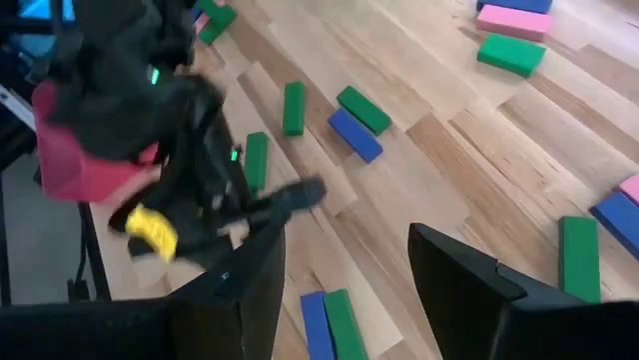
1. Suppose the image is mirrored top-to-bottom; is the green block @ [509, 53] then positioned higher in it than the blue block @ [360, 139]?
no
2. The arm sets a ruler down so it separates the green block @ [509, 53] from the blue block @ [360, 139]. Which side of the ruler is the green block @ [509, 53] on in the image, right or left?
right
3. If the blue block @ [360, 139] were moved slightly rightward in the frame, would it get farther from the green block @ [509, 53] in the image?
no
